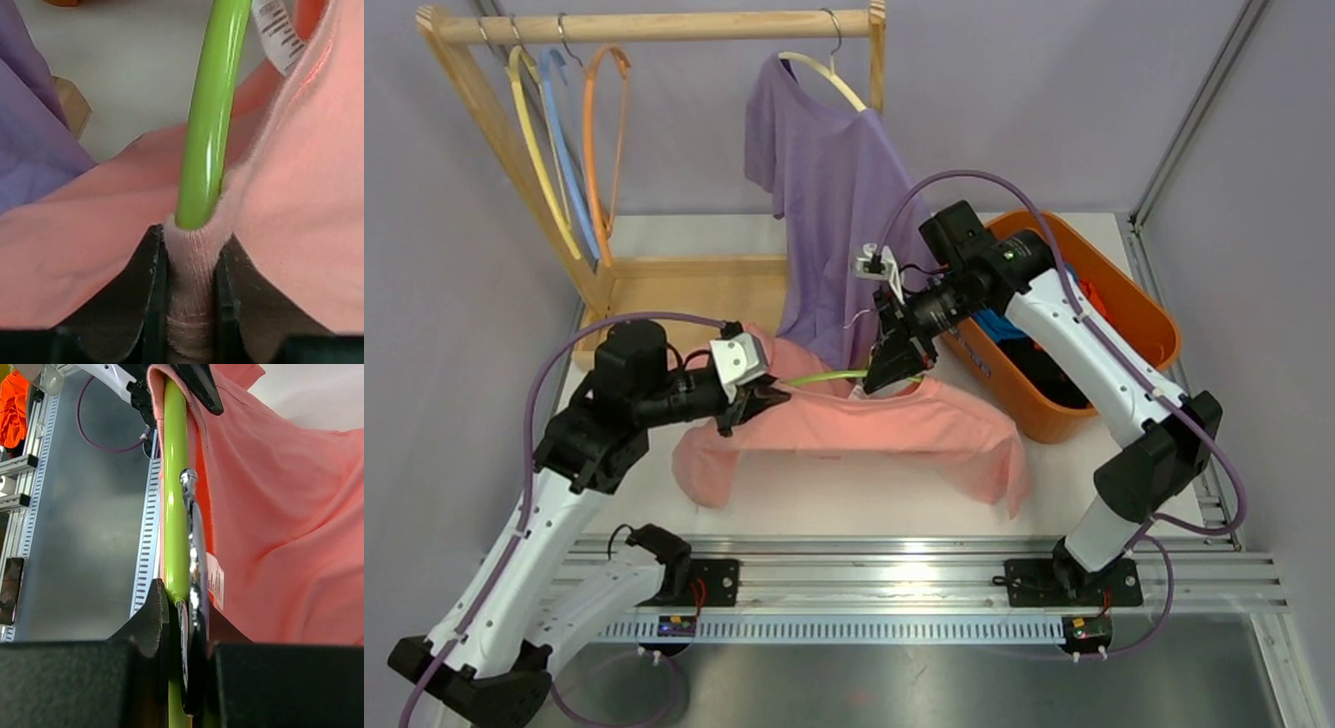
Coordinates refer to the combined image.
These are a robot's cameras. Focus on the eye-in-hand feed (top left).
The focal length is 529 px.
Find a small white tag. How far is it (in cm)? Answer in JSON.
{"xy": [276, 31], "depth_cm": 19.5}
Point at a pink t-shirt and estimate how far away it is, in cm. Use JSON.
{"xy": [337, 154], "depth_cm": 16.9}
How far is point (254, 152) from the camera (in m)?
0.132
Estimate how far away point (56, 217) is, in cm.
37.4
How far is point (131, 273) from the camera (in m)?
0.106
